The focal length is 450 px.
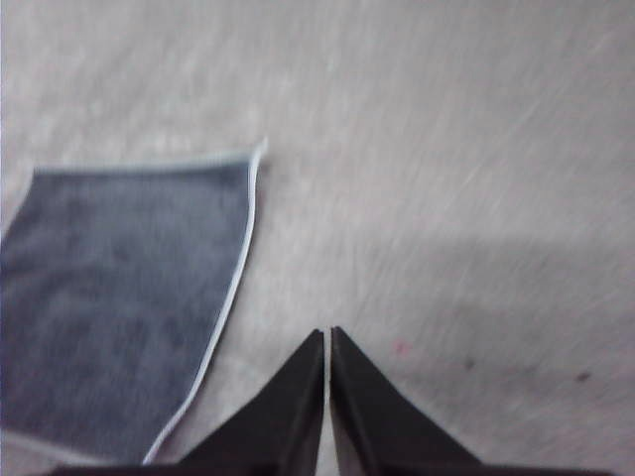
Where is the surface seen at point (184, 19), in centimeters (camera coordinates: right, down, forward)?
(-16.0, -24.6, 51.0)

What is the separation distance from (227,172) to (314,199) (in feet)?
0.277

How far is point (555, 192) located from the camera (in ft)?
0.913

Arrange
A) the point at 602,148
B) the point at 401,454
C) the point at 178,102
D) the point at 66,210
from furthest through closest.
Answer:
the point at 178,102 → the point at 66,210 → the point at 602,148 → the point at 401,454

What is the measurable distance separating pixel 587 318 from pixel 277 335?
6.90 inches

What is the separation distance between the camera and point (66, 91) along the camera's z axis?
1.647ft

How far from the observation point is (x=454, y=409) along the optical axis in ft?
0.764

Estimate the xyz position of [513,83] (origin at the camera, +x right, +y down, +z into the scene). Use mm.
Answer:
(137, -112, 330)

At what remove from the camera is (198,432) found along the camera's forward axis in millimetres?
266

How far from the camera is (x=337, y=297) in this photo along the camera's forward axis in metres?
0.284

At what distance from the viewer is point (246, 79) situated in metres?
0.422

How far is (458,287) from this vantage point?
265 millimetres

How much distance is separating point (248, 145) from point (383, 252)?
0.520 ft

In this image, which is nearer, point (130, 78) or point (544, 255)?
point (544, 255)

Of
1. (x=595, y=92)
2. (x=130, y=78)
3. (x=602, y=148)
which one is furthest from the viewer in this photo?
(x=130, y=78)

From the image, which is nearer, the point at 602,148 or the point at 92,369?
the point at 602,148

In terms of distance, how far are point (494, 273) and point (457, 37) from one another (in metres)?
0.215

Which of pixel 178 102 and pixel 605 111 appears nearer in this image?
pixel 605 111

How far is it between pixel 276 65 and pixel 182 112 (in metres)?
0.099

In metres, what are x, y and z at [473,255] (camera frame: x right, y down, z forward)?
(0.090, 0.011, 0.273)

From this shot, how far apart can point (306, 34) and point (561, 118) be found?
24.7cm

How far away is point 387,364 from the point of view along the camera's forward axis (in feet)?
0.835

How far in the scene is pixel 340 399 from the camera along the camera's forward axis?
0.094 metres
